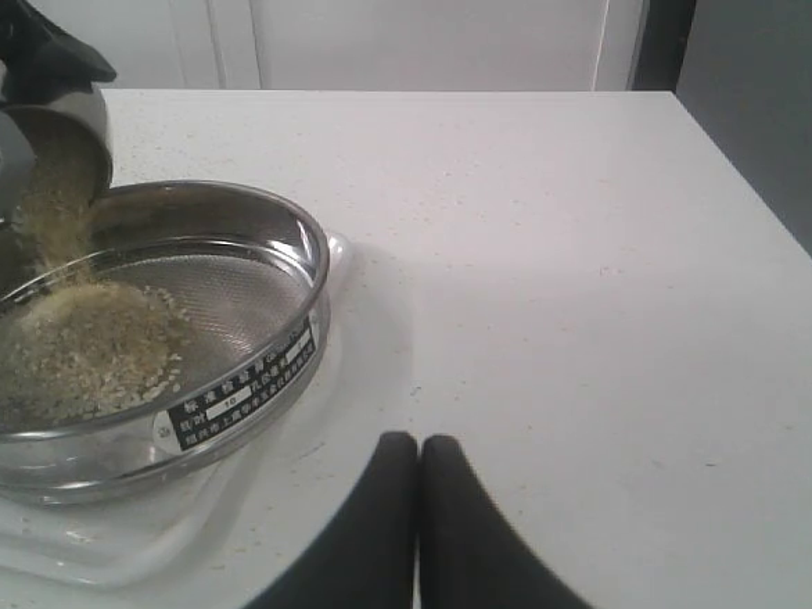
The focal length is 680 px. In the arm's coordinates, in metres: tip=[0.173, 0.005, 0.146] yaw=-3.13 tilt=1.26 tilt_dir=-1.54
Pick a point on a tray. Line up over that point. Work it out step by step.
Tray: pixel (104, 548)
Where the gripper would land: below the picture
Offset right in the picture: about -0.131 m
Offset up in the picture: about 0.085 m
Picture right, in the arm's axes = (cos(yaw), sin(yaw)) = (cos(-3.13), sin(-3.13)) = (-1.000, -0.012)
Picture up, in the arm's axes = (-sin(yaw), cos(yaw)) = (0.012, -1.000)
Move = offset right * picture right + offset up * picture up = -0.131 * (-1.000, -0.012) + 0.085 * (0.012, -1.000) = (0.132, -0.083) m
Target = tip + move = (0.173, 0.005) + (0.132, -0.083) = (0.305, -0.078) m
Distance to move = sqrt(0.132^2 + (-0.083)^2) = 0.156 m
Already lined up (within 0.02 m)? 0.156 >= 0.02, so no
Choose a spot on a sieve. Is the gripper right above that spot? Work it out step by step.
Sieve: pixel (240, 278)
Where the gripper would land: below the picture
Offset right in the picture: about -0.113 m
Offset up in the picture: about 0.267 m
Picture right, in the arm's axes = (cos(yaw), sin(yaw)) = (cos(-3.13), sin(-3.13)) = (-1.000, -0.012)
Picture up, in the arm's axes = (-sin(yaw), cos(yaw)) = (0.012, -1.000)
Move = offset right * picture right + offset up * picture up = -0.113 * (-1.000, -0.012) + 0.267 * (0.012, -1.000) = (0.116, -0.266) m
Target = tip + move = (0.173, 0.005) + (0.116, -0.266) = (0.289, -0.261) m
Distance to move = sqrt(0.116^2 + (-0.266)^2) = 0.290 m
Lined up (within 0.02 m)? 0.290 >= 0.02, so no
